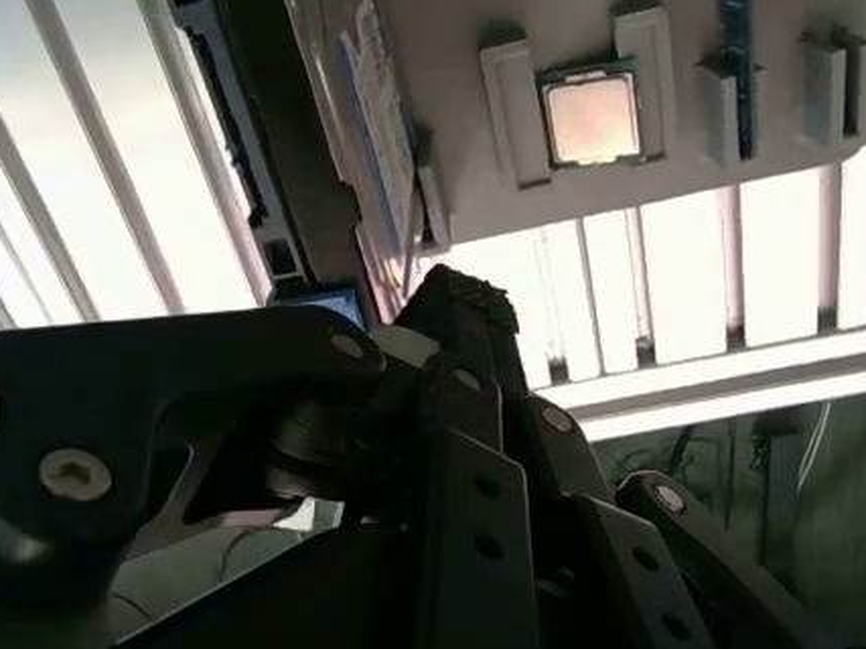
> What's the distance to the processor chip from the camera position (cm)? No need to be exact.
29
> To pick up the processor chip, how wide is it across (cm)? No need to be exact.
3
